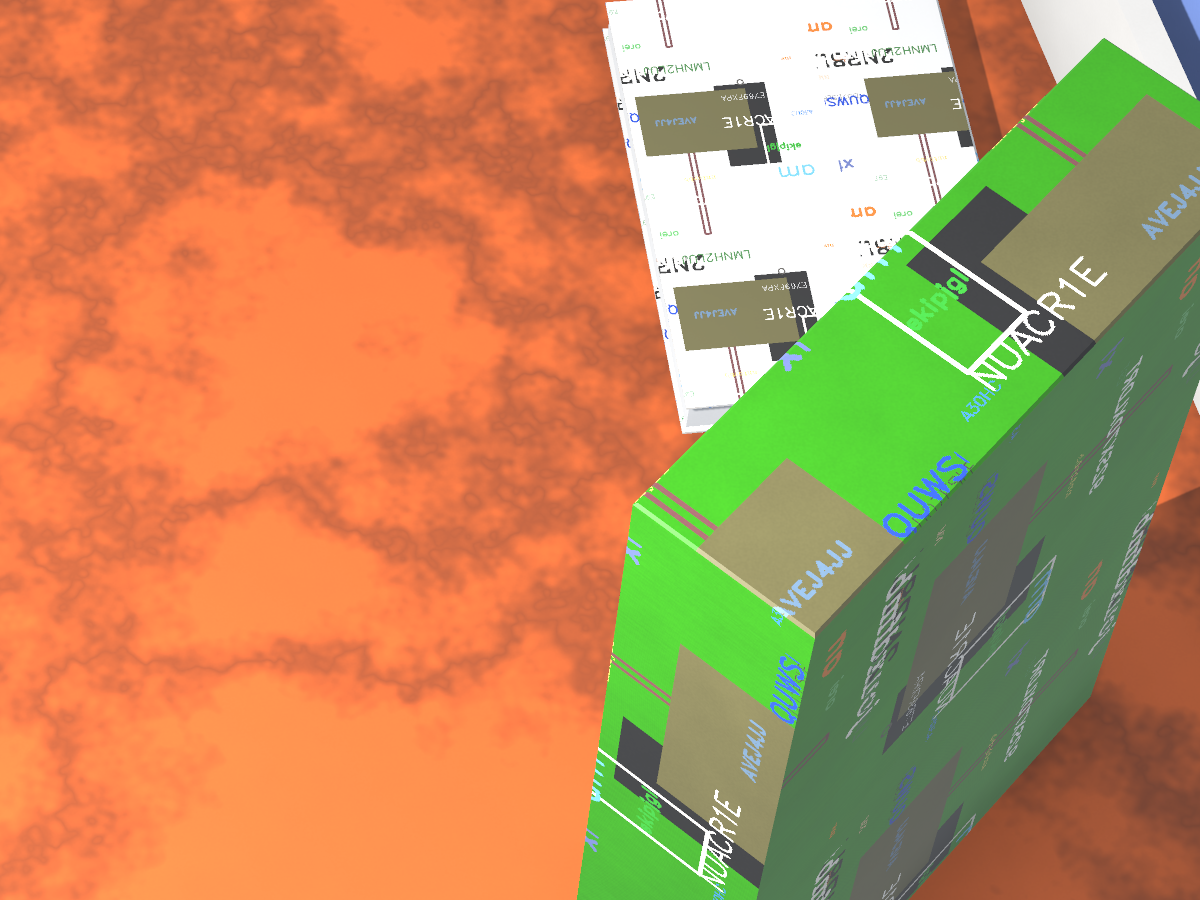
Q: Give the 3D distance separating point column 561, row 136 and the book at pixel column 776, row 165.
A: 0.08 meters
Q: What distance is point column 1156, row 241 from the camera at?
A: 1.03 meters
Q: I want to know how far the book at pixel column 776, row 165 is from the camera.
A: 1.38 meters
